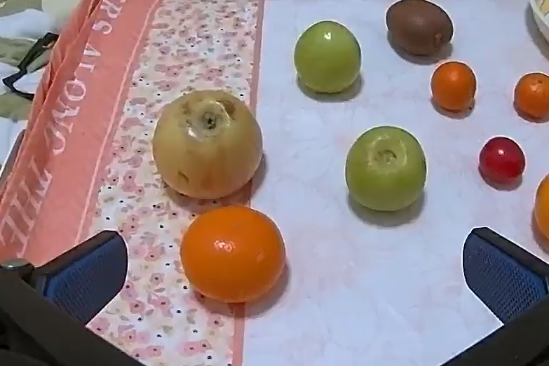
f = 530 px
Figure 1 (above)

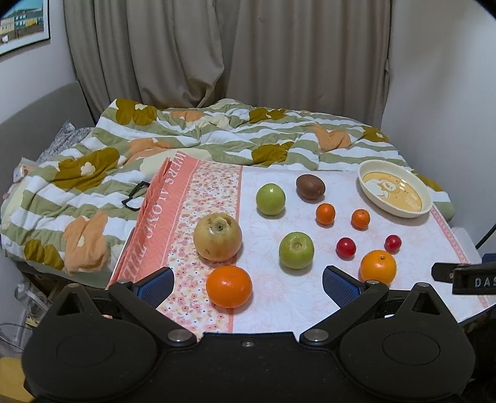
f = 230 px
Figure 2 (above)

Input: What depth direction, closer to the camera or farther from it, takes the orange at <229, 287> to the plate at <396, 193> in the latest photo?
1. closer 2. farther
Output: 2
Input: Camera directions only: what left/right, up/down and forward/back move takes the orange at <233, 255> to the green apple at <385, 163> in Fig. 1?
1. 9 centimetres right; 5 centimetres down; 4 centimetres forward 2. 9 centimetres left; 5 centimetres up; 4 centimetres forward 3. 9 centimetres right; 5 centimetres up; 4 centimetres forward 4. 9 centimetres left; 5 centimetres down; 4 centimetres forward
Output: 3
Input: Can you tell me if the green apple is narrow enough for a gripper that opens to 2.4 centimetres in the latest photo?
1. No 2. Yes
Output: 1
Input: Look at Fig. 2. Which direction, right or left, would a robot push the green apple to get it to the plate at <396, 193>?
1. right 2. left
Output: 1
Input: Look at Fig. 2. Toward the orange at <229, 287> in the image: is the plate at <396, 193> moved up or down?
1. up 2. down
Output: 2
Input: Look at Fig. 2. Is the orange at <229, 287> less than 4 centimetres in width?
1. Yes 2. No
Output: 2
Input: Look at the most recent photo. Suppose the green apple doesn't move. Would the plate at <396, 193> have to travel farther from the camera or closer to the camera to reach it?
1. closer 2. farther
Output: 1
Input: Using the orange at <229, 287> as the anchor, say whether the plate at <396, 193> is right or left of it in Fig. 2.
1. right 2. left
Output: 1
